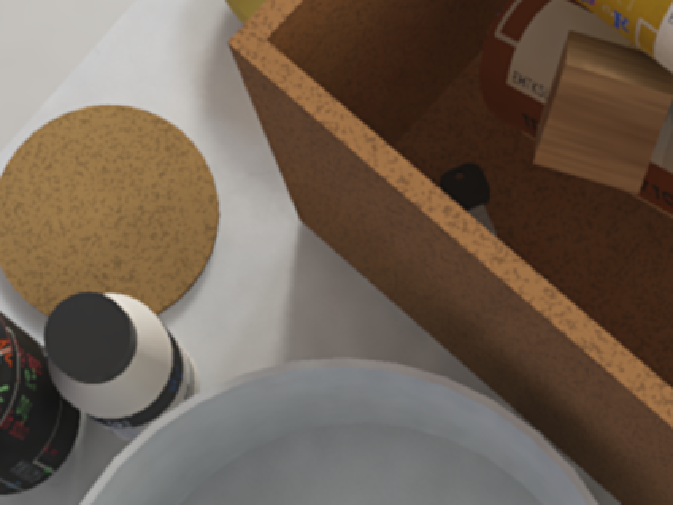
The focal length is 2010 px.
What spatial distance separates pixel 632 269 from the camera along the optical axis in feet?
2.59

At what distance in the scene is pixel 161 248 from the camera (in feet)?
2.65

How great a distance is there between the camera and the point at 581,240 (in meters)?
0.79

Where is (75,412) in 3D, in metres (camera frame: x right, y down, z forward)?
(-0.101, 0.062, 0.782)

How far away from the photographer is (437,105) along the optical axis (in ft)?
2.66

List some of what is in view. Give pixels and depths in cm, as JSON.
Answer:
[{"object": "key", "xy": [469, 192], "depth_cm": 79.8}, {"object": "coaster", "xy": [105, 210], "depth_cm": 81.2}]

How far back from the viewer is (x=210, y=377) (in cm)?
79.7

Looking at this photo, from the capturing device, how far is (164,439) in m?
0.69

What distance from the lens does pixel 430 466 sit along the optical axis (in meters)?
0.78

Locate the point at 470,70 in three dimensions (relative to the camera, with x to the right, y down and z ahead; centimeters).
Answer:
(5.4, -7.4, 81.4)

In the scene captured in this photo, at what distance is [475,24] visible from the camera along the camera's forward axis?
778mm
